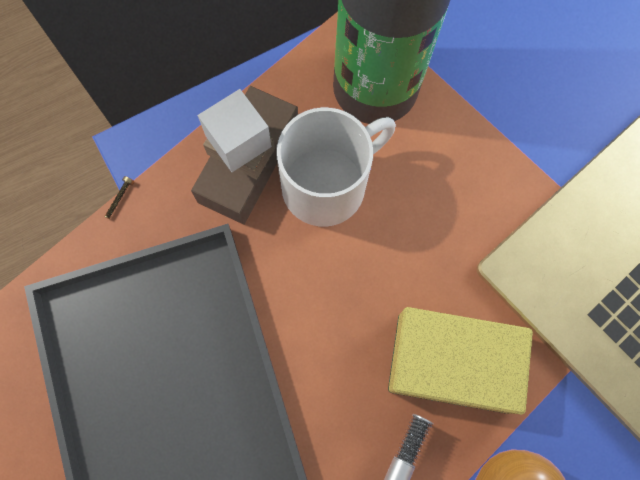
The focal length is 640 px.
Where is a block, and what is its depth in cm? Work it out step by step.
Location: (235, 130)
Edges: (218, 103), (253, 157)
Apparent span = sqrt((253 - 218)**2 + (157 - 103)**2) = 64 px
Real span ~ 5.5 cm
Distance from the camera = focal length * real span / apparent span = 640 * 5.5 / 64 = 55.0 cm
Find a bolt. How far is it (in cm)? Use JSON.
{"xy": [409, 450], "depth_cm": 53.0}
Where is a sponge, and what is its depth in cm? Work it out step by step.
Location: (461, 361)
Edges: (394, 349), (528, 372)
Apparent span = sqrt((528 - 394)**2 + (372 - 349)**2) = 136 px
Real span ~ 11.5 cm
Distance from the camera = focal length * real span / apparent span = 640 * 11.5 / 136 = 54.1 cm
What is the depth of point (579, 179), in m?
0.614
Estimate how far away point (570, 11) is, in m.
0.676
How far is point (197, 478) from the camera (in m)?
0.548
